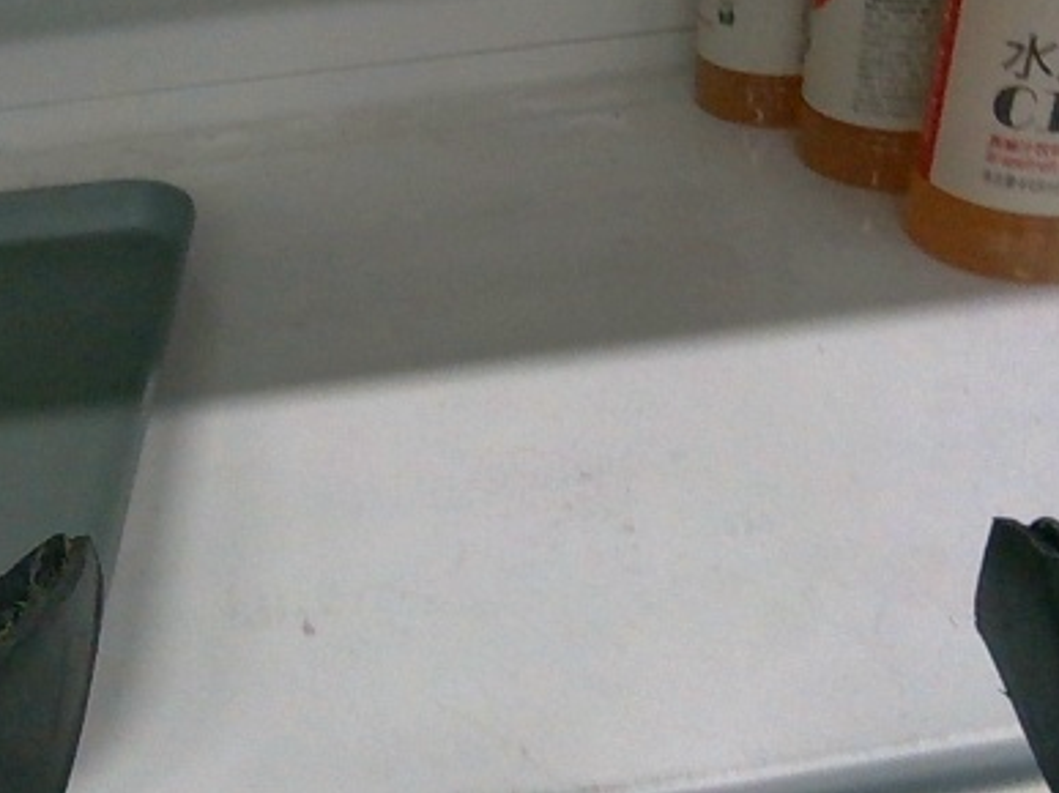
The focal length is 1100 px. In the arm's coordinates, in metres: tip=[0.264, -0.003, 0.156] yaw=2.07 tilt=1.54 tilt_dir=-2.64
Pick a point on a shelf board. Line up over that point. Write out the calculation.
Shelf board: pixel (581, 463)
Spot straight below the gripper: below the image
Gap right in the image ≈ 0.016 m
Gap up in the image ≈ 0.140 m
Image right, in the arm's axes = (cos(yaw), sin(yaw)) = (cos(2.07), sin(2.07)) = (-0.479, 0.878)
Image up, in the arm's axes = (-sin(yaw), cos(yaw)) = (-0.878, -0.479)
Move = gap right × image right + gap up × image up = 0.016 × (-0.479, 0.878) + 0.140 × (-0.878, -0.479) = (-0.131, -0.053) m
New position = tip + move = (0.264, -0.003) + (-0.131, -0.053) = (0.133, -0.056) m
Length of the move = √((-0.131)² + (-0.053)²) = 0.141 m
Already lined up (within 0.02 m)? 0.141 ≥ 0.02, so no
